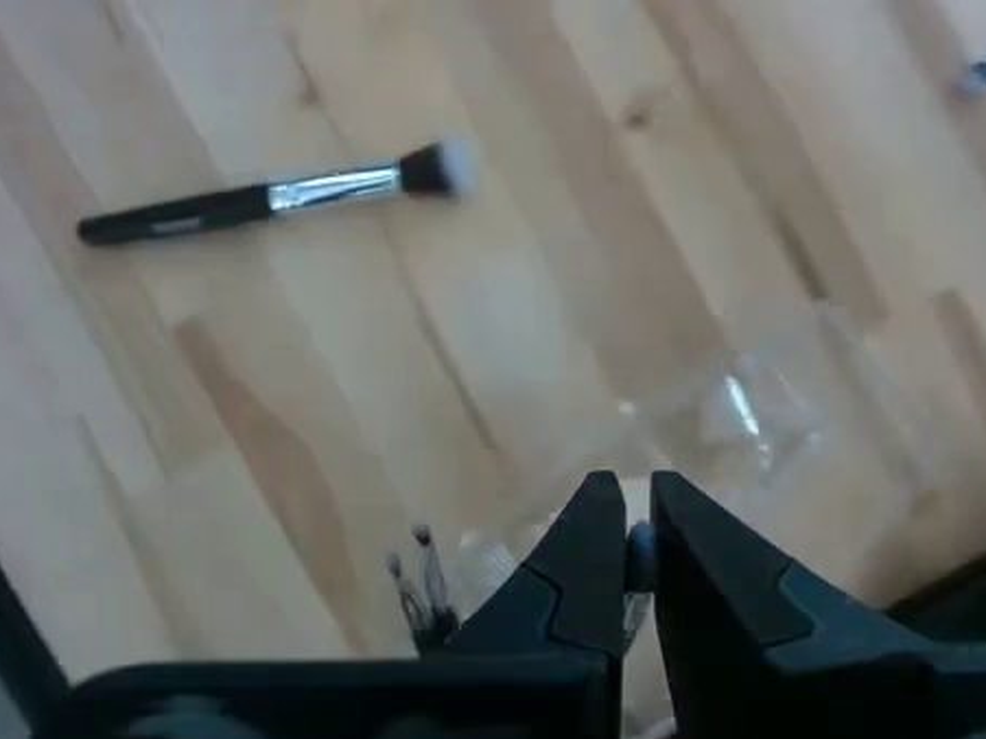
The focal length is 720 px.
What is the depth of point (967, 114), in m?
0.268
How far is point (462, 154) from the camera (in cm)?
25.9
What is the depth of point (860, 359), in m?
0.270
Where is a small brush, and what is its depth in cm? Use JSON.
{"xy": [436, 173], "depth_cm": 25.0}
